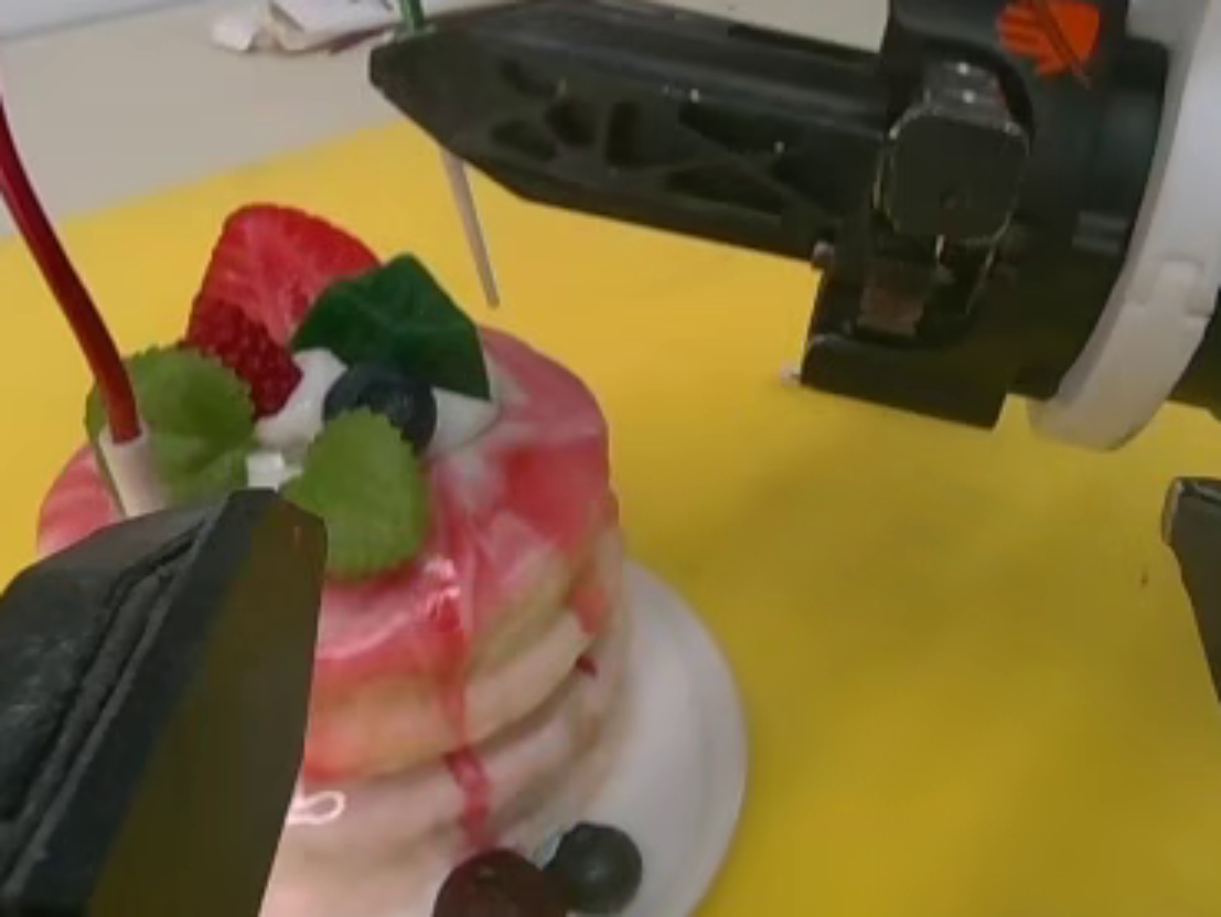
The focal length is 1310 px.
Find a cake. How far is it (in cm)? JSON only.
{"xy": [464, 726], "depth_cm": 17.3}
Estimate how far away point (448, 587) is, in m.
0.165
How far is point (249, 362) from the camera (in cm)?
17.3
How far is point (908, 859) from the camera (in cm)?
21.0
